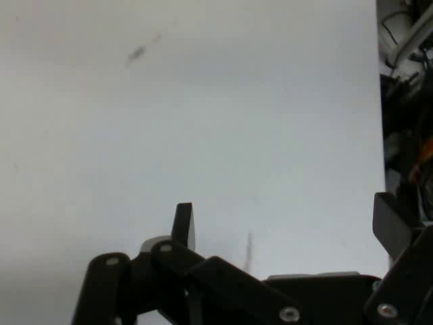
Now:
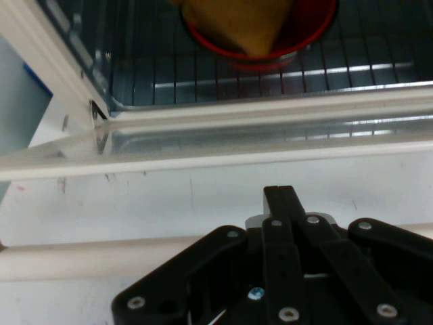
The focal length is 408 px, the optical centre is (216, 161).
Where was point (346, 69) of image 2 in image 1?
out of view
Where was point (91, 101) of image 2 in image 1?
out of view
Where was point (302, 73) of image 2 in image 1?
out of view
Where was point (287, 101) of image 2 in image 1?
out of view
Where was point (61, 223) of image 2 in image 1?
out of view
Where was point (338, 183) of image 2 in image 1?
out of view
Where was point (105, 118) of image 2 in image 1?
out of view
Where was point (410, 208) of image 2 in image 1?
out of view
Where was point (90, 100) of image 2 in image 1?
out of view
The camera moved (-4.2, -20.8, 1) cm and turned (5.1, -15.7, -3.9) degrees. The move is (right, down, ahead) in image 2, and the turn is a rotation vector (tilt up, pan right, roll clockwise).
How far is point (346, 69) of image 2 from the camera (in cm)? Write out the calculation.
Same point in image 1: out of view, so can't triangulate
Estimated depth ≈ 46.2 cm
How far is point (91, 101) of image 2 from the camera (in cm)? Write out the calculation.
Same point in image 1: out of view, so can't triangulate
Estimated depth ≈ 41.0 cm
